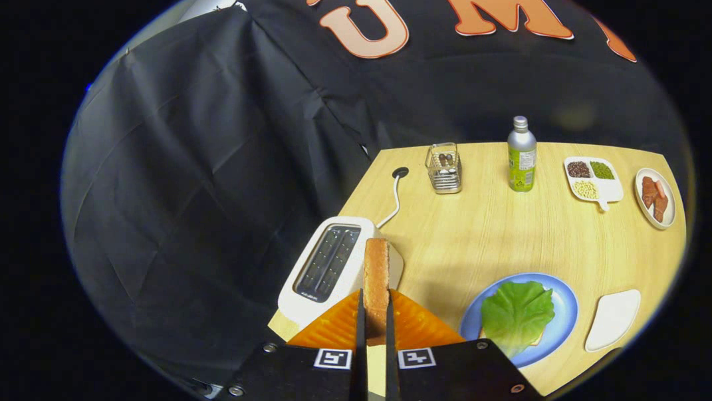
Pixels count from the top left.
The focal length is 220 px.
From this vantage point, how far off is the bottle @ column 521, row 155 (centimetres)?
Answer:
32.6
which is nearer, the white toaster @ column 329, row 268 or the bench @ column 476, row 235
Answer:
white toaster
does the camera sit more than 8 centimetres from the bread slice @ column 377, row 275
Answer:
yep
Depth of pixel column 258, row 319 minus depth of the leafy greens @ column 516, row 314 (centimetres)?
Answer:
50.4
